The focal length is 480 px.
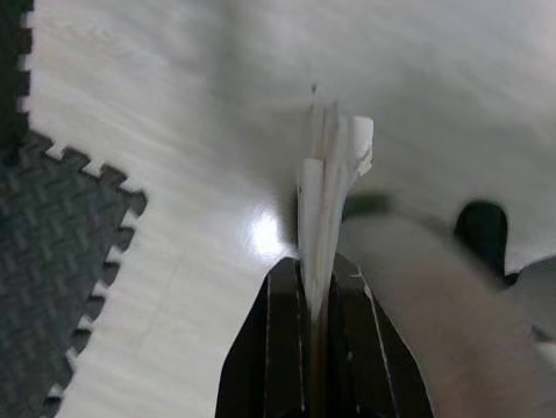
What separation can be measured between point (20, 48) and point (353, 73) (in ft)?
1.30

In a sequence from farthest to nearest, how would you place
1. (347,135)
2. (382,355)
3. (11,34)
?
(11,34) → (347,135) → (382,355)

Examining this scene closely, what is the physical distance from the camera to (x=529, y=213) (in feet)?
1.94

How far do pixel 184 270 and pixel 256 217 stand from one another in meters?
0.12

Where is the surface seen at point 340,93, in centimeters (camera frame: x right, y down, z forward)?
(7.4, -13.8, 56.4)

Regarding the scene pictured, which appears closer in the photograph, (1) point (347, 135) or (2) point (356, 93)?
(1) point (347, 135)

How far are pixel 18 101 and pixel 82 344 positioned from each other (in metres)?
0.33

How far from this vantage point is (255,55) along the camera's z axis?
55.8 cm

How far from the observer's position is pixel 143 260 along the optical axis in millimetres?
619

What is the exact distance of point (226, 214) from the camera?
0.61m

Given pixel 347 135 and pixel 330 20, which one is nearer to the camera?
pixel 347 135

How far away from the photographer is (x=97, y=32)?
0.56 meters

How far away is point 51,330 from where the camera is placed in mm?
630

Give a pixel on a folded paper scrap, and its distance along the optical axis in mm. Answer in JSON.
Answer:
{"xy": [329, 165], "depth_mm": 94}

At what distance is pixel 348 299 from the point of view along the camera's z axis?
8.3cm

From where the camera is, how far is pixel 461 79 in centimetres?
56.4

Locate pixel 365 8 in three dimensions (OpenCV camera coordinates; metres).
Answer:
(0.103, -0.236, 0.551)

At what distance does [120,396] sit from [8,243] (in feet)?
0.82
